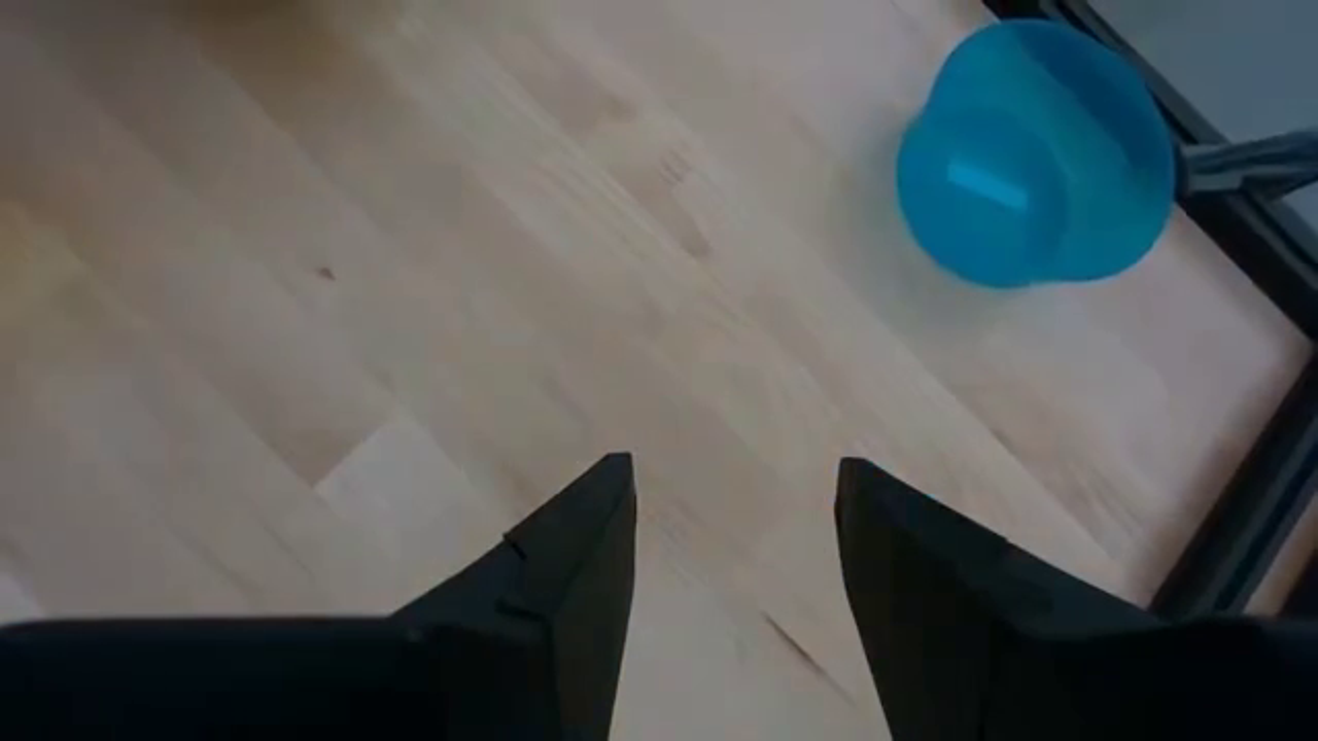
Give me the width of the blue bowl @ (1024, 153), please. The breadth of the blue bowl @ (1024, 153) is about 12.1 cm.
